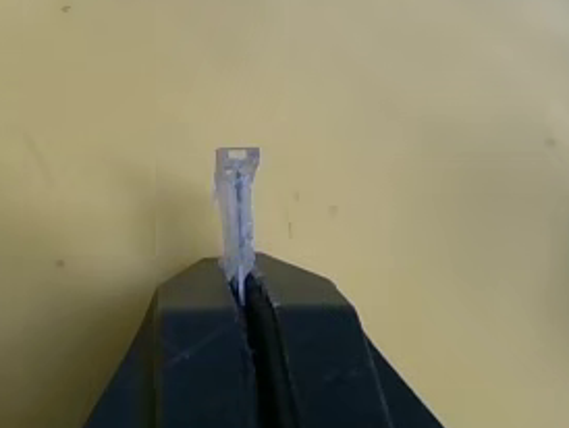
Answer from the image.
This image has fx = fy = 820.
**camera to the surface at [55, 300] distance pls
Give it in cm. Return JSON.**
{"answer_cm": 9.7}

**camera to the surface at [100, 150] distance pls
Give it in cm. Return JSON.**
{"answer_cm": 11.6}

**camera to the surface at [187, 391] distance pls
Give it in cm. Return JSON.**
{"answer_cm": 6.6}

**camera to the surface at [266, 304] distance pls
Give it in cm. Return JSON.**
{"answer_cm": 8.1}

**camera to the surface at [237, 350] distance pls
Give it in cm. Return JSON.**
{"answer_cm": 7.2}

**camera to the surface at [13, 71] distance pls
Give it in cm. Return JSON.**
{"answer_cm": 11.6}

